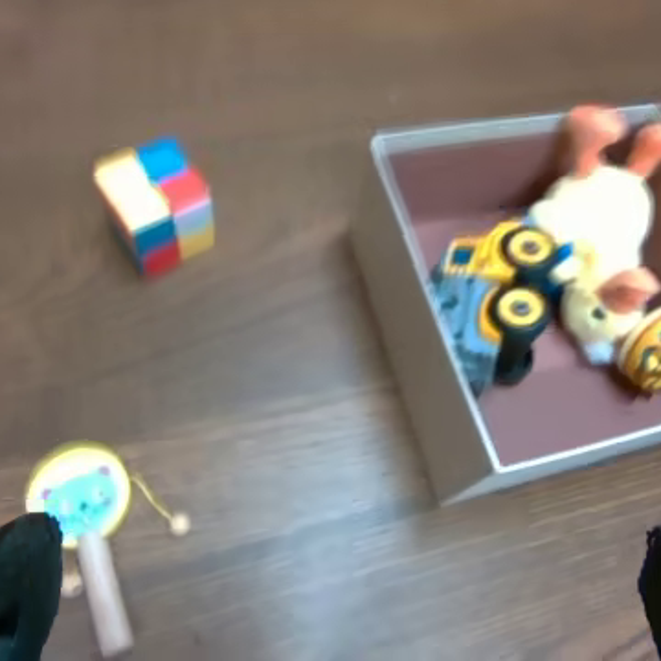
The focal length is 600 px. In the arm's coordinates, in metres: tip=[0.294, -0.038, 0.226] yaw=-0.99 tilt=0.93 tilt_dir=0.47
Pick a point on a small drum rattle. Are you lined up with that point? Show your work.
Small drum rattle: at (81, 496)
Spot straight below the gripper: (281, 602)
Error right in the picture ≈ -0.104 m
Error up in the picture ≈ 0.046 m
Picture right, in the arm's axes = (cos(yaw), sin(yaw)) = (cos(-0.99), sin(-0.99)) = (0.549, -0.836)
Picture up, in the arm's axes = (-sin(yaw), cos(yaw)) = (0.836, 0.549)
Move = error right * picture right + error up * picture up = -0.104 * (0.549, -0.836) + 0.046 * (0.836, 0.549) = (-0.019, 0.112) m
New position = tip + move = (0.294, -0.038) + (-0.019, 0.112) = (0.275, 0.074) m
Length of the move = sqrt((-0.019)^2 + 0.112^2) = 0.114 m
Lined up (within 0.02 m)? 0.114 >= 0.02, so no
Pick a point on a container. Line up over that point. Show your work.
Container: at (410, 349)
Spot straight below the gripper: (281, 602)
Error right in the picture ≈ 0.060 m
Error up in the picture ≈ 0.126 m
Picture right, in the arm's axes = (cos(yaw), sin(yaw)) = (cos(-0.99), sin(-0.99)) = (0.549, -0.836)
Picture up, in the arm's axes = (-sin(yaw), cos(yaw)) = (0.836, 0.549)
Move = error right * picture right + error up * picture up = 0.060 * (0.549, -0.836) + 0.126 * (0.836, 0.549) = (0.138, 0.019) m
New position = tip + move = (0.294, -0.038) + (0.138, 0.019) = (0.432, -0.019) m
Length of the move = sqrt(0.138^2 + 0.019^2) = 0.139 m
Lined up to begin with (within 0.02 m)? 0.139 >= 0.02, so no
